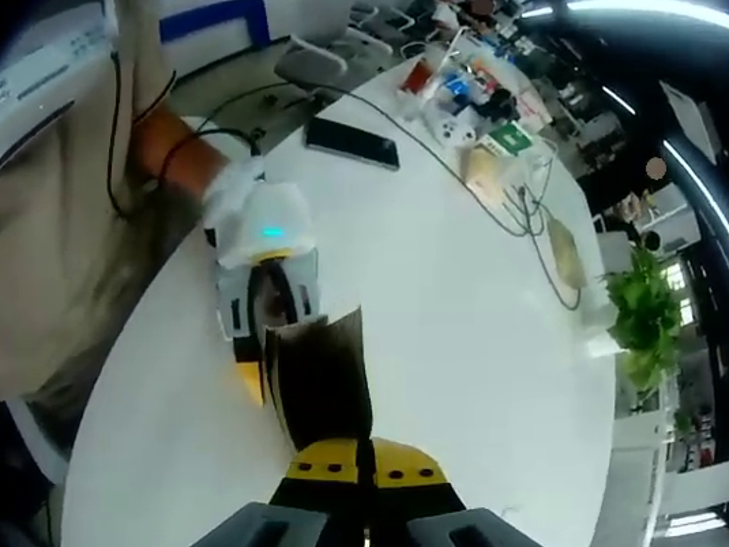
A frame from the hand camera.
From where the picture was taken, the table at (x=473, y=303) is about 0.436 m away.
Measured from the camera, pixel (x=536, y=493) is 0.350 m away.
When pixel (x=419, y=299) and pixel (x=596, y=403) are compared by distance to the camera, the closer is pixel (x=419, y=299).
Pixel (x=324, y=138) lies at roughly 0.412 m from the camera.
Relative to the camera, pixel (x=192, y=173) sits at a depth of 0.274 m.
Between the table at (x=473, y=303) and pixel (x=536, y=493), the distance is 0.393 m.
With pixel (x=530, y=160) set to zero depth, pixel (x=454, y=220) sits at -0.399 m.
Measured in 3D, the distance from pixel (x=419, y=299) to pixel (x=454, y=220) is 0.191 m.
